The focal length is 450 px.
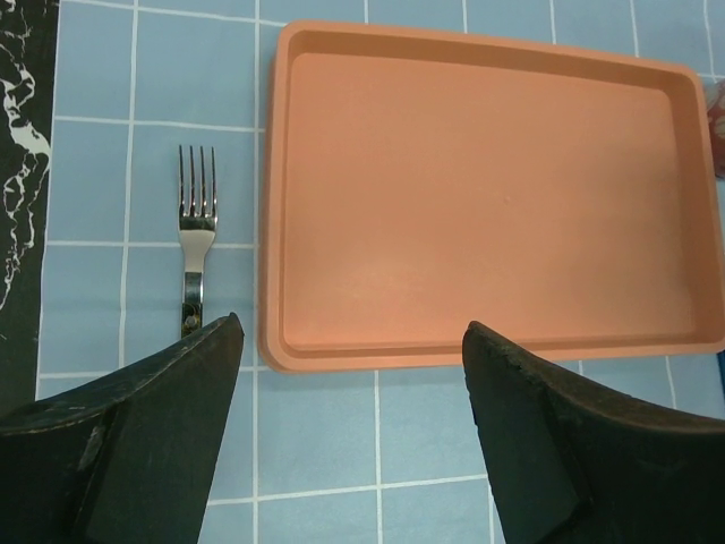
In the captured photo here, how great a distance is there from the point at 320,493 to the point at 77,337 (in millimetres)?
182

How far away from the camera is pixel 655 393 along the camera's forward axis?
349 millimetres

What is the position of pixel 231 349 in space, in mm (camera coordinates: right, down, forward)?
(-39, 24, 142)

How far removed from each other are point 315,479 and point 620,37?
438mm

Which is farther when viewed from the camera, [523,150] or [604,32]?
[604,32]

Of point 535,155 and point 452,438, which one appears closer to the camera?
point 452,438

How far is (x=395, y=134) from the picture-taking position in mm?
314

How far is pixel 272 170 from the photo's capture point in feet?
0.901

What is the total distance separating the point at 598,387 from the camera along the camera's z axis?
9.1cm

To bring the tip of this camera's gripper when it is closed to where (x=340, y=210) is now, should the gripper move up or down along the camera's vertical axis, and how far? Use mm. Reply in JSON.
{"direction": "up", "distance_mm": 63}

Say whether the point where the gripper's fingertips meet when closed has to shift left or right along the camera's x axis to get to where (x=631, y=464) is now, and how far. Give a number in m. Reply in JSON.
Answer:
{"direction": "right", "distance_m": 0.039}

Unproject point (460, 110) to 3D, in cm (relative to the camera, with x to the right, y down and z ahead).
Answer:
(7.8, -12.1, 32.6)

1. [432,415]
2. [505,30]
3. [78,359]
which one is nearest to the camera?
[78,359]

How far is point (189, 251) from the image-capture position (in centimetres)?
28.7

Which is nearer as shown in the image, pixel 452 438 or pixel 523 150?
pixel 452 438

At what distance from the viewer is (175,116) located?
0.298 meters

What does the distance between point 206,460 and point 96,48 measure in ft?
0.971

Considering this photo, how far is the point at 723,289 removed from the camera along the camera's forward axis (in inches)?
13.02

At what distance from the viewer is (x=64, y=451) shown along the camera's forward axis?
0.201 ft

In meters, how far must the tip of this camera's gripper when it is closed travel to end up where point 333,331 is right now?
0.142

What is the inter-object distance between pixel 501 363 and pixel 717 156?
0.390m

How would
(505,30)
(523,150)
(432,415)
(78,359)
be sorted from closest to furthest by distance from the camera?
(78,359) < (432,415) < (523,150) < (505,30)

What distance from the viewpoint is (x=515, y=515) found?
0.101m

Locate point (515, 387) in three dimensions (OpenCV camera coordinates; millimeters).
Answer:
(37, 25, 100)

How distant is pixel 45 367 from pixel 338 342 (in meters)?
0.178

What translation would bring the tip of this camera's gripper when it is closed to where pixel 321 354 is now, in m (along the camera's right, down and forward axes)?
(-0.019, 0.030, 0.127)

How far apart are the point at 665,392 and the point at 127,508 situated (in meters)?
0.402
